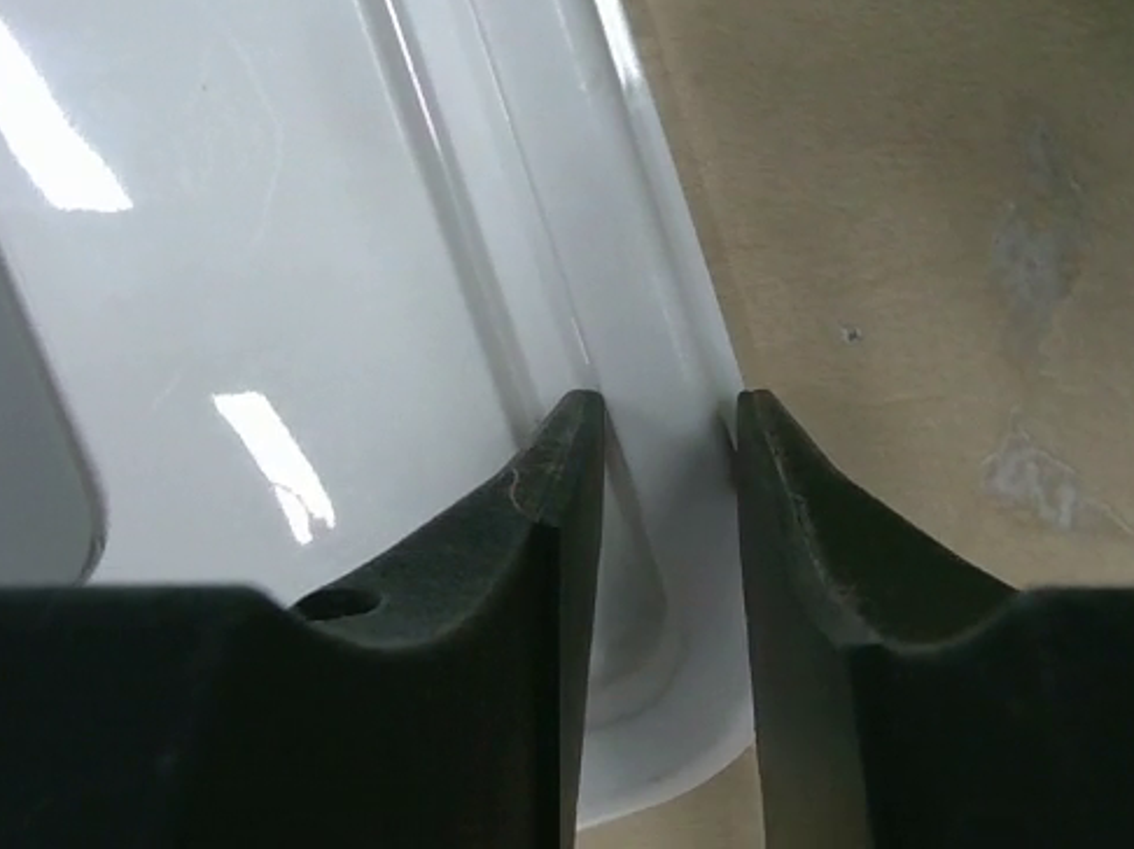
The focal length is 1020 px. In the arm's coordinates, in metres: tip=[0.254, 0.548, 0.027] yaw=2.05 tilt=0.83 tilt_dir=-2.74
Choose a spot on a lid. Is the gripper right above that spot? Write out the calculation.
Lid: at (176, 194)
Going straight down, the gripper lands at: (663, 399)
Offset right in the image ≈ -0.074 m
Offset up in the image ≈ 0.032 m
Image right, in the arm's axes = (cos(yaw), sin(yaw)) = (cos(2.05), sin(2.05)) = (-0.461, 0.887)
Image up, in the arm's axes = (-sin(yaw), cos(yaw)) = (-0.887, -0.461)
Move = offset right · image right + offset up · image up = -0.074 · (-0.461, 0.887) + 0.032 · (-0.887, -0.461) = (0.006, -0.080) m
Goal = tip + move = (0.254, 0.548) + (0.006, -0.080) = (0.260, 0.468) m
Length of the move = √(0.006² + (-0.080)²) = 0.080 m
Lined up (within 0.02 m)? 0.080 ≥ 0.02, so no
